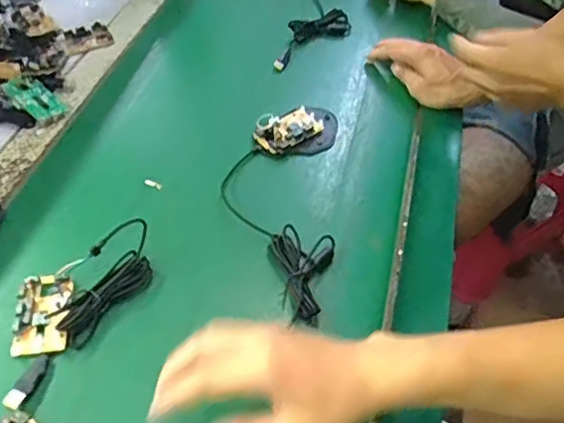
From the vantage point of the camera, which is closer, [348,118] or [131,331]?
[131,331]

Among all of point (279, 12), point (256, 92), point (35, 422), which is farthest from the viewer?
point (279, 12)

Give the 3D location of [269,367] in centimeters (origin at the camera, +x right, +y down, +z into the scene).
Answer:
(-0.8, 10.2, 37.3)

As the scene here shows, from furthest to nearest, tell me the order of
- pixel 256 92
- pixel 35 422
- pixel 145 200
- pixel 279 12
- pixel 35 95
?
pixel 279 12, pixel 256 92, pixel 35 95, pixel 145 200, pixel 35 422

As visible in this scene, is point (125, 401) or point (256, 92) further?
point (256, 92)

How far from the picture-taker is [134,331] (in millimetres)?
528

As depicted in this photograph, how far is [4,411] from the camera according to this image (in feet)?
1.485

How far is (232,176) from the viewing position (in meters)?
0.657

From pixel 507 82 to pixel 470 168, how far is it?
36.1 centimetres

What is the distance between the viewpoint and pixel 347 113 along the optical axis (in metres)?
0.761

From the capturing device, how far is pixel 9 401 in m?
0.456

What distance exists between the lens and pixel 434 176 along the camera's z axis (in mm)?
639

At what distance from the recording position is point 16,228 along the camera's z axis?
23.40 inches

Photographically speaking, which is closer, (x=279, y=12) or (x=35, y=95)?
(x=35, y=95)

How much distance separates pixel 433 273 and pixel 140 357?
0.938 ft

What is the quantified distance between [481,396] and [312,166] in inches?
13.67

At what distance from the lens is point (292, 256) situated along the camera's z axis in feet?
1.879

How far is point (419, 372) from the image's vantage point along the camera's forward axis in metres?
0.397

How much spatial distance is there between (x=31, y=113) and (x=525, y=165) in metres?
0.834

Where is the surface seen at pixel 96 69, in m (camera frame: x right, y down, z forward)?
(-0.258, -0.199, 0.797)

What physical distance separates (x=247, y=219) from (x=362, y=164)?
0.176 m

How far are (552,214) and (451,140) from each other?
3.787 ft

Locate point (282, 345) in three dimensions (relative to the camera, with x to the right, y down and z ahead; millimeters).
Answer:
(0, 91, 391)
